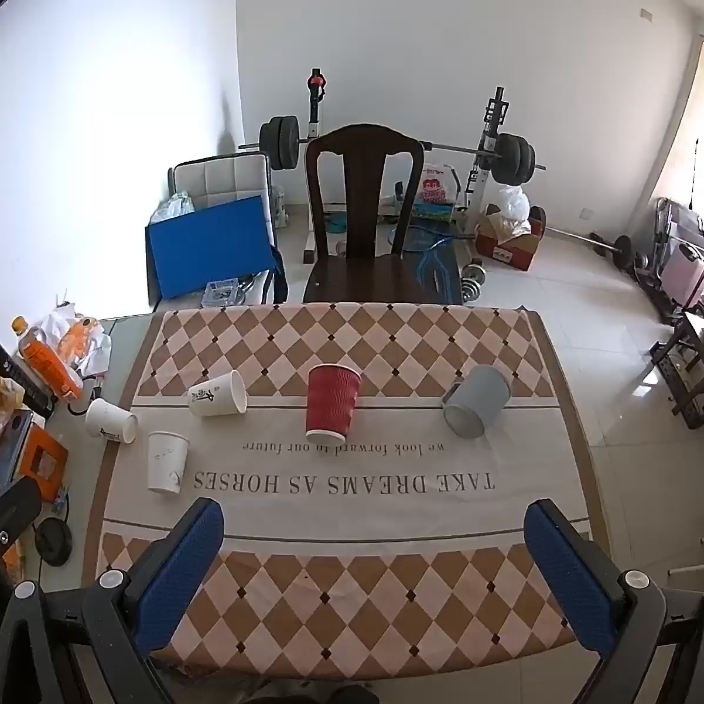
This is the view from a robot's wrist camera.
**In relation to the red ribbed cup seen at (332, 384), is the grey cup seen at (475, 400) right or left in the image?**
right

**If the fingers spread to 11 cm, is the red ribbed cup seen at (332, 384) too wide for them? Yes or no?**
no

**To bring the white paper cup seen at (166, 448) to the red ribbed cup seen at (332, 384), should the robot move it toward the left or the right side of the image?**
right

